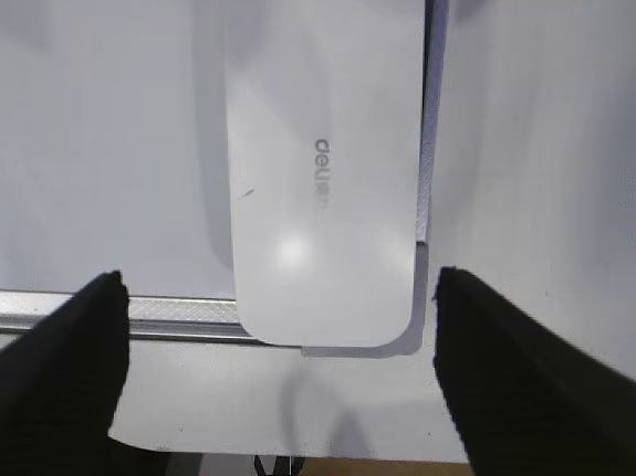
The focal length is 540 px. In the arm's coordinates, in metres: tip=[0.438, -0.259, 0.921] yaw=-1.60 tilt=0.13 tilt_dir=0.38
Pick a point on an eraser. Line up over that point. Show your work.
Eraser: pixel (325, 144)
Going straight down, the gripper lands at: (285, 208)
Offset right in the image ≈ 0.013 m
Offset up in the image ≈ 0.021 m
Image right, in the arm's axes = (cos(yaw), sin(yaw)) = (cos(-1.60), sin(-1.60)) = (-0.029, -1.000)
Image up, in the arm's axes = (-sin(yaw), cos(yaw)) = (1.000, -0.029)
Move = offset right * image right + offset up * image up = 0.013 * (-0.029, -1.000) + 0.021 * (1.000, -0.029) = (0.021, -0.014) m
New position = tip + move = (0.438, -0.259) + (0.021, -0.014) = (0.459, -0.273) m
Length of the move = sqrt(0.021^2 + (-0.014)^2) = 0.025 m
Lined up already (within 0.02 m)? 0.025 >= 0.02, so no
